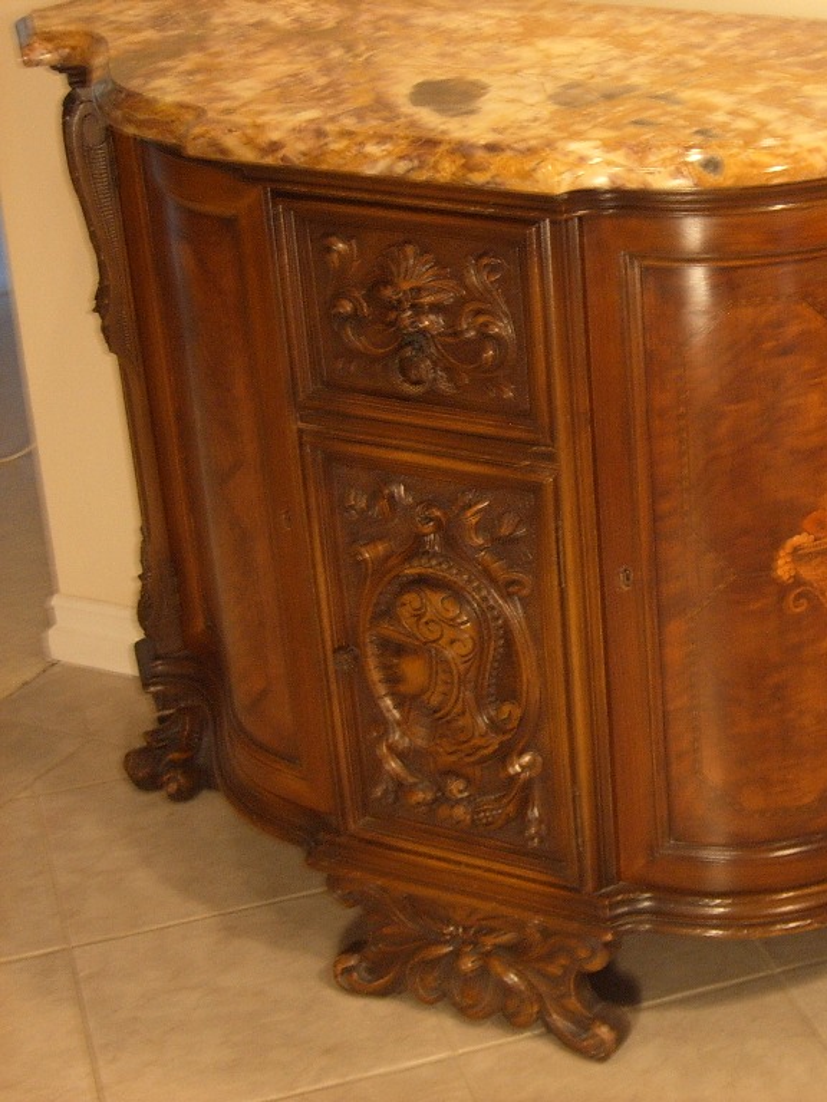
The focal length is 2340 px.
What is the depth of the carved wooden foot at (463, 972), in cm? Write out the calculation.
Endpoints: (333, 964), (629, 1026)
True size ≈ 29.6 cm
Size in the image = √((629 − 333)² + (1026 − 964)²) = 302 px
Distance = focal length × true size ÷ size in the image = 2340 × 29.6 ÷ 302 = 229.4 cm
